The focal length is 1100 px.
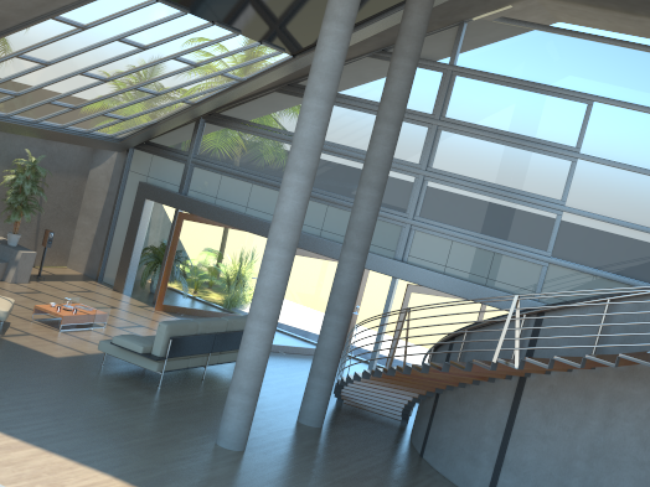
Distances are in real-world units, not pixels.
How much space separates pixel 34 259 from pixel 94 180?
315cm

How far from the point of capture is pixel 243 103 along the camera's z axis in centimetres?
2099

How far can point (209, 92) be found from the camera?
64.8 ft

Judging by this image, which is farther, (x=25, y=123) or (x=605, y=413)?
(x=25, y=123)

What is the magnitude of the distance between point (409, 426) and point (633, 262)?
4.54 m

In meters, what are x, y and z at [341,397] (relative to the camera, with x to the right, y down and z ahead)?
(0.26, 2.40, 17.16)

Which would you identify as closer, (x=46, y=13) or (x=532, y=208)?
(x=46, y=13)

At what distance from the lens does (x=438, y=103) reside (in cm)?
1901

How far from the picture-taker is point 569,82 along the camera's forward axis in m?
18.2

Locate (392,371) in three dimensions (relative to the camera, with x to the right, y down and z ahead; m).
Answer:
(0.86, 1.63, 14.04)

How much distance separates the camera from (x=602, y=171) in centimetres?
1805

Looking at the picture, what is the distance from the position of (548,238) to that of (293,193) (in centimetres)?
663

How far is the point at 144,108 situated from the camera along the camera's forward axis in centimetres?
2008

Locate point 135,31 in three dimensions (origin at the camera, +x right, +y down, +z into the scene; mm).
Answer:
(-2742, -3073, 15865)

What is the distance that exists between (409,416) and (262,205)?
5202mm

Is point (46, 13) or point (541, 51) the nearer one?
point (46, 13)

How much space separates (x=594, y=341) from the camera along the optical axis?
1312cm

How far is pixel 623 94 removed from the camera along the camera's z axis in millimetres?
17972

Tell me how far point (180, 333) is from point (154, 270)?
7.57 m

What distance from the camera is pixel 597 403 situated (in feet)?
42.7

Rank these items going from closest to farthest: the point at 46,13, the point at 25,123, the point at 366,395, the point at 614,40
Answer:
the point at 46,13 < the point at 366,395 < the point at 614,40 < the point at 25,123

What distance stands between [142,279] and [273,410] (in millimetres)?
7573

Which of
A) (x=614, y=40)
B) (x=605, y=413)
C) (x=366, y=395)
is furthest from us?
(x=614, y=40)
